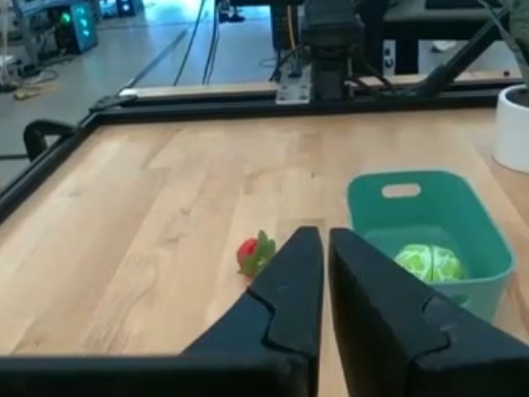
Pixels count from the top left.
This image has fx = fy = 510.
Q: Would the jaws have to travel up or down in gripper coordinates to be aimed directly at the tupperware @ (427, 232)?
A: Down
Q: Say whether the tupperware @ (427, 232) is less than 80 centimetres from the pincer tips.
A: Yes
